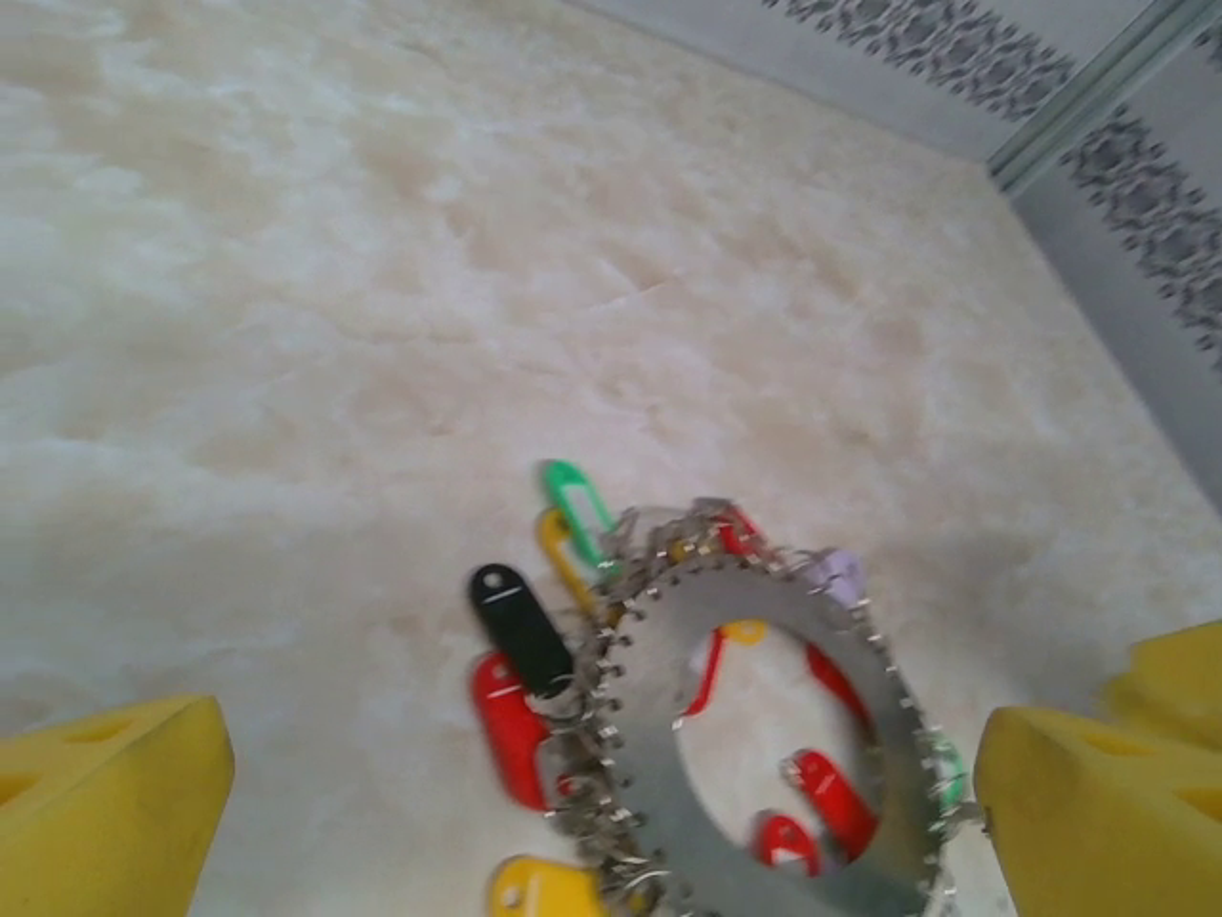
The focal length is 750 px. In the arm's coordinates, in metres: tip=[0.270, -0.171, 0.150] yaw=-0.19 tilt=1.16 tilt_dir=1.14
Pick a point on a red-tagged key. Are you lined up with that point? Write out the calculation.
Red-tagged key: pixel (812, 774)
Spot straight below the gripper: (341, 881)
Error right in the image ≈ 0.155 m
Error up in the image ≈ 0.044 m
Image right, in the arm's axes = (cos(yaw), sin(yaw)) = (cos(-0.19), sin(-0.19)) = (0.982, -0.189)
Image up, in the arm's axes = (-sin(yaw), cos(yaw)) = (0.189, 0.982)
Move = error right × image right + error up × image up = 0.155 × (0.982, -0.189) + 0.044 × (0.189, 0.982) = (0.161, 0.014) m
Target = tip + move = (0.270, -0.171) + (0.161, 0.014) = (0.431, -0.157) m
Distance to move = √(0.161² + 0.014²) = 0.162 m
Lined up (within 0.02 m)? 0.162 ≥ 0.02, so no
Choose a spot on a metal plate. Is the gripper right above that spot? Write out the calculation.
Metal plate: pixel (715, 879)
Spot straight below the gripper: (341, 881)
Error right in the image ≈ 0.106 m
Error up in the image ≈ 0.007 m
Image right, in the arm's axes = (cos(yaw), sin(yaw)) = (cos(-0.19), sin(-0.19)) = (0.982, -0.189)
Image up, in the arm's axes = (-sin(yaw), cos(yaw)) = (0.189, 0.982)
Move = error right × image right + error up × image up = 0.106 × (0.982, -0.189) + 0.007 × (0.189, 0.982) = (0.105, -0.013) m
Target = tip + move = (0.270, -0.171) + (0.105, -0.013) = (0.375, -0.184) m
Distance to move = √(0.105² + (-0.013)²) = 0.106 m
Lined up (within 0.02 m)? 0.106 ≥ 0.02, so no
